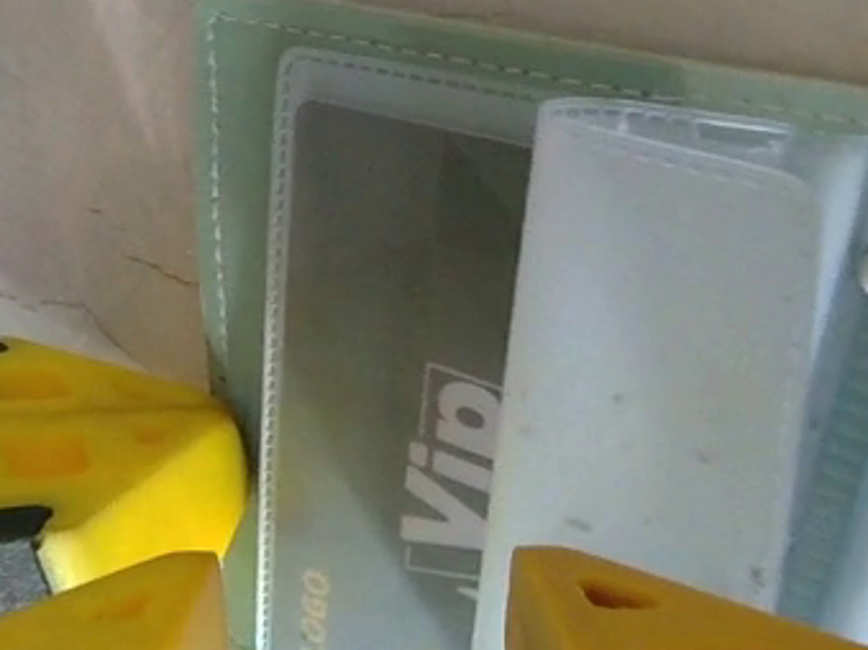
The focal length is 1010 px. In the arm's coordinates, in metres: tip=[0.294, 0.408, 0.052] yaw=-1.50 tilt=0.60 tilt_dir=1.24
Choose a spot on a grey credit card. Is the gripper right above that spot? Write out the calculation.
Grey credit card: pixel (400, 234)
Spot straight below the gripper: (489, 482)
Offset right in the picture ≈ -0.010 m
Offset up in the picture ≈ 0.028 m
Picture right, in the arm's axes = (cos(yaw), sin(yaw)) = (cos(-1.50), sin(-1.50)) = (0.071, -0.997)
Picture up, in the arm's axes = (-sin(yaw), cos(yaw)) = (0.997, 0.071)
Move = offset right × picture right + offset up × picture up = -0.010 × (0.071, -0.997) + 0.028 × (0.997, 0.071) = (0.027, 0.012) m
New position = tip + move = (0.294, 0.408) + (0.027, 0.012) = (0.321, 0.420) m
Distance to move = √(0.027² + 0.012²) = 0.030 m
Lined up (within 0.02 m)? 0.030 ≥ 0.02, so no
